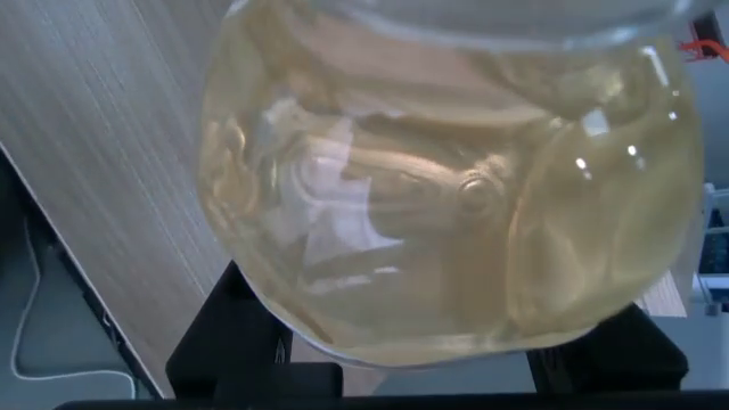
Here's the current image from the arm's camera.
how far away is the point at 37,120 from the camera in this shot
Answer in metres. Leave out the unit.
0.269
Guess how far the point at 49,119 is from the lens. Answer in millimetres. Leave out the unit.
273
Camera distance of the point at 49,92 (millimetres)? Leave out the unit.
277
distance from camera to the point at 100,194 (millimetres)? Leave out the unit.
285
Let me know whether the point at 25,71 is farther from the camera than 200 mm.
Yes
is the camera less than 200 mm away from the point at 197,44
No
